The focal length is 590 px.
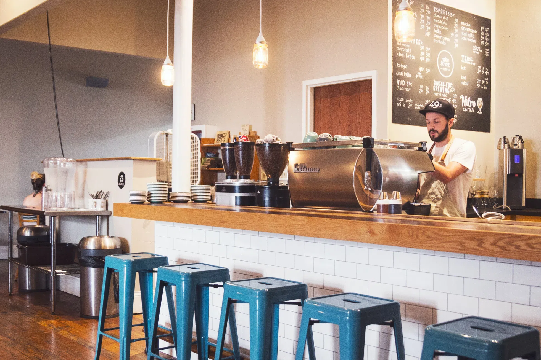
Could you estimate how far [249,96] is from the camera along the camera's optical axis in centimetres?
681

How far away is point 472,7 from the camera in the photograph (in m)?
5.79

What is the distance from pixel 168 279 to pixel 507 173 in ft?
12.5

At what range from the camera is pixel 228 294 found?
2749 mm

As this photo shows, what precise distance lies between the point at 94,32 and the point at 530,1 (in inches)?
195

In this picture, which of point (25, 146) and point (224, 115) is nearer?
point (224, 115)

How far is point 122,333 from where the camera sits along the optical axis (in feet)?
11.4

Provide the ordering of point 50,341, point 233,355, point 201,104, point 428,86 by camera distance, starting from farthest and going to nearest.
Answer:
point 201,104 → point 428,86 → point 50,341 → point 233,355

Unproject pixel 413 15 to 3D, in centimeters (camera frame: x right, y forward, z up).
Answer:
(97, 398, 111)

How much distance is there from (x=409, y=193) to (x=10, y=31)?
19.0 ft

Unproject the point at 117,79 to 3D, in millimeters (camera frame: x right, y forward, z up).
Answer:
(-2390, 9658, 1574)

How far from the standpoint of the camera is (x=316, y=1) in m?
5.92

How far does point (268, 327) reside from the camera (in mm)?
2541

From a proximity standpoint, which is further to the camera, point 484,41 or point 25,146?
point 25,146

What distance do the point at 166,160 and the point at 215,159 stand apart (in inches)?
47.8

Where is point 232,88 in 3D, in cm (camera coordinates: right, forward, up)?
(-44, 710, 108)

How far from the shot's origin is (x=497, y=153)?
5.98m

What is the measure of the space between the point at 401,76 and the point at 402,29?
1514 millimetres

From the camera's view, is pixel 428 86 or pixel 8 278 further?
pixel 8 278

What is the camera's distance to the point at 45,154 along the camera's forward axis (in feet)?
29.9

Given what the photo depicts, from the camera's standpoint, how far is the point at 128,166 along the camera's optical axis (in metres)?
5.51

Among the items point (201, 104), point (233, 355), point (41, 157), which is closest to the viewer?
point (233, 355)

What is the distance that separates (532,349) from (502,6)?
16.5 ft
